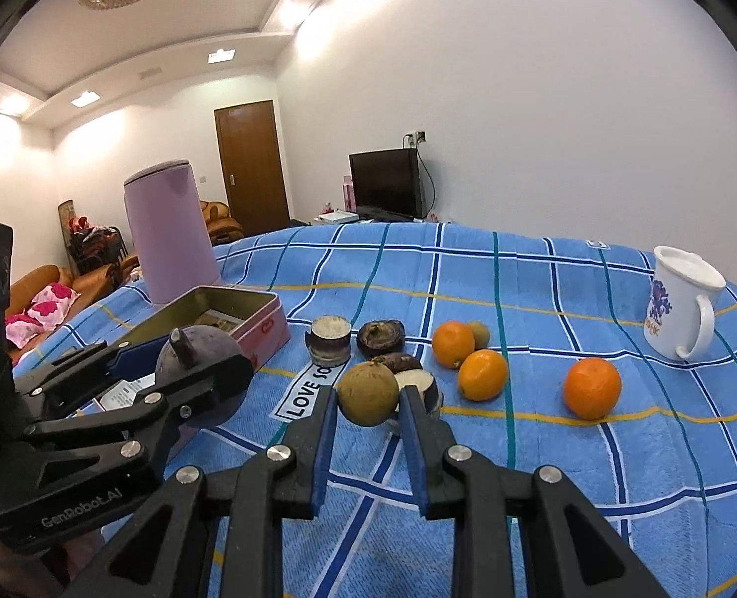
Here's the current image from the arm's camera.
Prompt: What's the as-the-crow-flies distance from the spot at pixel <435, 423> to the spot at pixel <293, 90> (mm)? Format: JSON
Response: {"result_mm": 4201}

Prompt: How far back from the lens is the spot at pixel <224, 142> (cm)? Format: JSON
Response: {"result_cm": 355.3}

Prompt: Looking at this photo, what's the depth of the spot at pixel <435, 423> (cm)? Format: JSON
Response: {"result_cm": 9.3}

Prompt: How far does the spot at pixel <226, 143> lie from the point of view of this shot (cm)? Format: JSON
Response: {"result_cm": 357.1}

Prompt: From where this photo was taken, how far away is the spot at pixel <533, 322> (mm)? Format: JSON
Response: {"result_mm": 284}

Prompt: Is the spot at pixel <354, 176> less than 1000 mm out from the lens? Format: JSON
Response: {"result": false}

